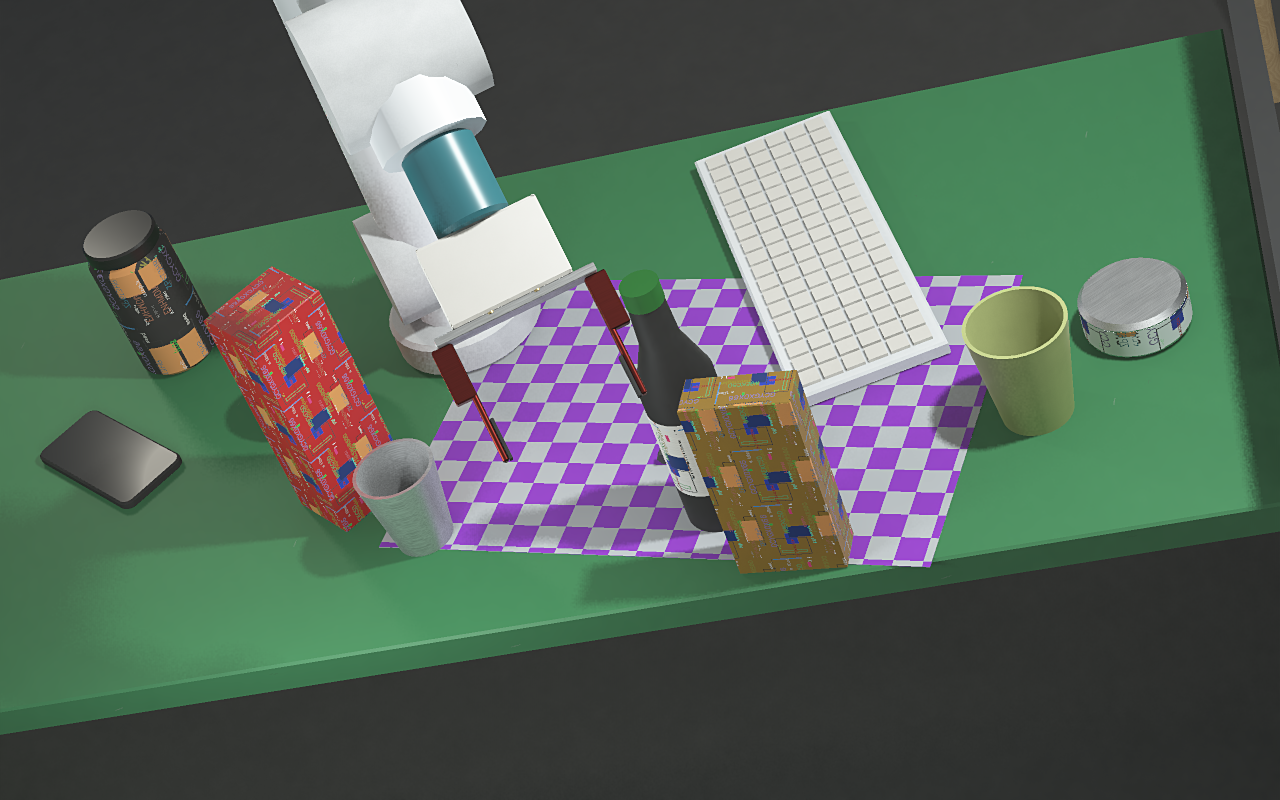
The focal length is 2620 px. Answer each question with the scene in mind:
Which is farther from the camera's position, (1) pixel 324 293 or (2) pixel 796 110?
(2) pixel 796 110

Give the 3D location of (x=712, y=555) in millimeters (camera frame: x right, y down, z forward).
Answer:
(55, 119, 2001)

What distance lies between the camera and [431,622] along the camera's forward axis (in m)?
2.04

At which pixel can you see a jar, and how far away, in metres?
(149, 292), 2.313 metres

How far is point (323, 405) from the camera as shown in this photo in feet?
6.84

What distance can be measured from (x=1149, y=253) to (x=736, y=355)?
345mm

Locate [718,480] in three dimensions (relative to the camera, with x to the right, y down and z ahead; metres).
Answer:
(0.057, 0.059, 1.909)

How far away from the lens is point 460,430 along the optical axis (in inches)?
86.62

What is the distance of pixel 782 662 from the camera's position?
8.988 ft

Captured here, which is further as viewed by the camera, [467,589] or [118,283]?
[118,283]

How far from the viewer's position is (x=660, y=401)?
1931 mm

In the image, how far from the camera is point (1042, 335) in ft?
6.55

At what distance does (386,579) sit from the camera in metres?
2.09

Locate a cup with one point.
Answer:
(1024, 357)

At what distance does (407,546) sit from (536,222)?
0.44 metres

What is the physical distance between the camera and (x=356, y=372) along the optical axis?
2.10 meters

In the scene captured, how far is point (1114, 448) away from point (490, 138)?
1.80m

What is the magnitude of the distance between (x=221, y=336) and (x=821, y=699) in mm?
892

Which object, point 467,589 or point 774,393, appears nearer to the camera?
point 774,393
